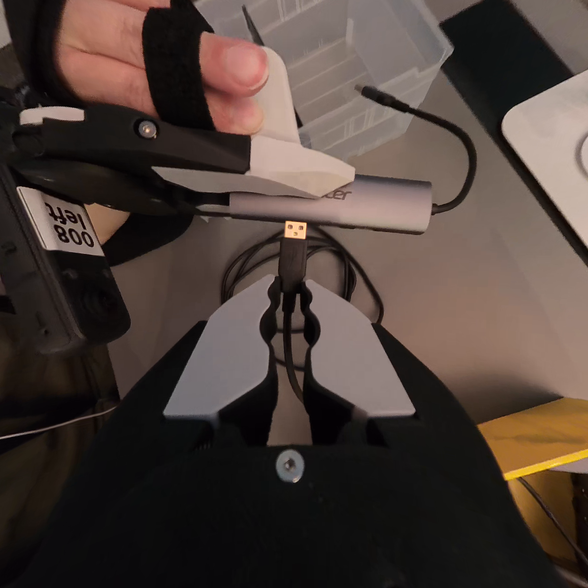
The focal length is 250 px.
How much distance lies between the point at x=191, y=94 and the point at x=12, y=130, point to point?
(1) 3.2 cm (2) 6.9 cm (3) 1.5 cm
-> 2
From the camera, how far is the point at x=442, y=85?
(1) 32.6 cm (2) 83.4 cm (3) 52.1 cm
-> 1
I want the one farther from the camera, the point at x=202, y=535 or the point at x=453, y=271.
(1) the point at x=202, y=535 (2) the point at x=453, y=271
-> 2
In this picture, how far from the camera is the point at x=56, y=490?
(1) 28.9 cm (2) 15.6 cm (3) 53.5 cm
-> 1
